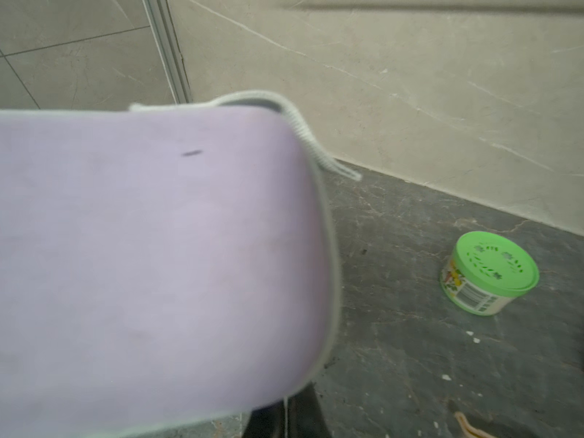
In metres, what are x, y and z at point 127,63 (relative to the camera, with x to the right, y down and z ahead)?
(-0.354, -0.311, 0.525)

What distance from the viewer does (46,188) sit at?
5.8cm

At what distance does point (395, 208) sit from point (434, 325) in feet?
0.537

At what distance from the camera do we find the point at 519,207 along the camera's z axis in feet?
1.169

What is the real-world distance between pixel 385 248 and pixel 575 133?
0.246 metres

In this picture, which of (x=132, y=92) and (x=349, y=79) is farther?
(x=132, y=92)

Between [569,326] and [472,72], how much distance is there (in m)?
0.284

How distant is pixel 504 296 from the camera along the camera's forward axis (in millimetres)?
227

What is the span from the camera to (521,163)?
33.0 centimetres

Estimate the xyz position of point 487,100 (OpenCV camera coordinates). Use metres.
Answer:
(0.249, -0.141, 0.315)

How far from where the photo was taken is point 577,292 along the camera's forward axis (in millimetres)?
273

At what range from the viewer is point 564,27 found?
0.253m

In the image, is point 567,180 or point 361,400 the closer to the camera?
point 361,400

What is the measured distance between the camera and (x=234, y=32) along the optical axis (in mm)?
471

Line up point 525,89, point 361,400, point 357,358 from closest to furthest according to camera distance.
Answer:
point 361,400, point 357,358, point 525,89

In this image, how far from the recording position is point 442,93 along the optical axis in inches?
13.31

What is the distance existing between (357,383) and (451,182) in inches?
12.70
